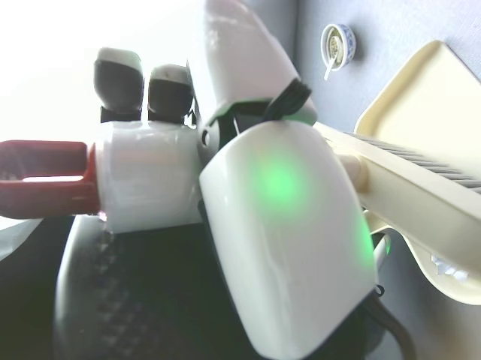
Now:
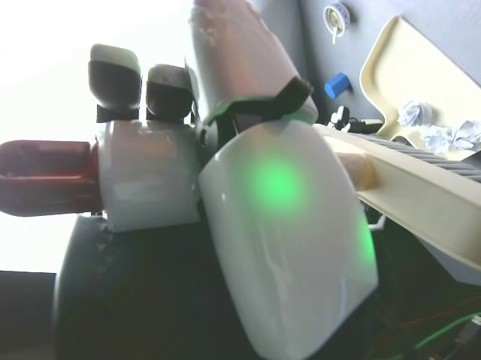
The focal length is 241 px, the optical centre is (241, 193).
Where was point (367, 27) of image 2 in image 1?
[376, 66]
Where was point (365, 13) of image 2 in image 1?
[378, 43]
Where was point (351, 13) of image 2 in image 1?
[358, 42]
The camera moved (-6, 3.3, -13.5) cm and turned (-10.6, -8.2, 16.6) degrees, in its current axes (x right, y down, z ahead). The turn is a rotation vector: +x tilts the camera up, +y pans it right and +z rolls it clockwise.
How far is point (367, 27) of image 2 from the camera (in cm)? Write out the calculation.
Same point in image 1: (376, 66)
Lens distortion: too large to triangulate
Depth ≈ 30.2 cm
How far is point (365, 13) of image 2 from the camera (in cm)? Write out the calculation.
Same point in image 1: (378, 43)
Lens distortion: too large to triangulate
Depth ≈ 29.0 cm
